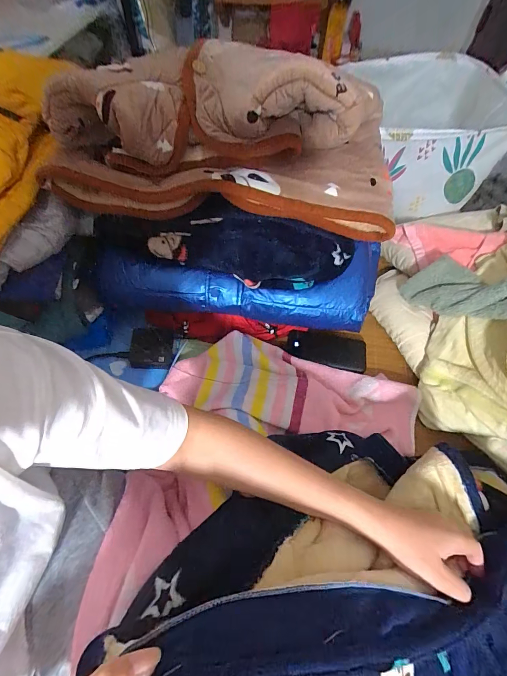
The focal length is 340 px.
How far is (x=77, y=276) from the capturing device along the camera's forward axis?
59.6 cm

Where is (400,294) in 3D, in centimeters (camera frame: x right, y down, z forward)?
(32.1, -9.5, 73.8)

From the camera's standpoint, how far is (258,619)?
0.765 feet

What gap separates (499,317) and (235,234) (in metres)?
0.461

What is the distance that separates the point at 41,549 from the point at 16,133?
49.9 centimetres

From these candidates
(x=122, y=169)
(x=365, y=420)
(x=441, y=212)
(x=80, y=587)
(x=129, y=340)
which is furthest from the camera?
(x=441, y=212)

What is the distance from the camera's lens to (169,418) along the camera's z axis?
1.049 ft

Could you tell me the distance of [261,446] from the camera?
1.164 feet

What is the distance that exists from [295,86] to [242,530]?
0.475m

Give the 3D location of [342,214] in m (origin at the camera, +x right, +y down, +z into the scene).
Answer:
(0.118, -0.162, 0.445)

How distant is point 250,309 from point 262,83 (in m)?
0.306

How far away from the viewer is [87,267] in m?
0.567

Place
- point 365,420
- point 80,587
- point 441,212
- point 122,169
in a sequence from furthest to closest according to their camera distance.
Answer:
point 441,212, point 365,420, point 122,169, point 80,587

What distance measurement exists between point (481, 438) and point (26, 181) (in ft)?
2.630

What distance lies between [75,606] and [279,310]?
44.0 centimetres

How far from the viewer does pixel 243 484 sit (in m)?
0.349

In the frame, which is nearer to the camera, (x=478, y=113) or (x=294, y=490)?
(x=294, y=490)

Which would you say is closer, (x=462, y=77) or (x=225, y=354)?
(x=225, y=354)

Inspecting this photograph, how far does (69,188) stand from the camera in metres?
0.458

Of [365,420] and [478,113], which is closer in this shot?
[365,420]

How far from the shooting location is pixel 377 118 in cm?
55.1

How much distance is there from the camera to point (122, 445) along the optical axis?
0.282m

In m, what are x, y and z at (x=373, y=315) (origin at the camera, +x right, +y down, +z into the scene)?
(0.264, -0.050, 0.744)
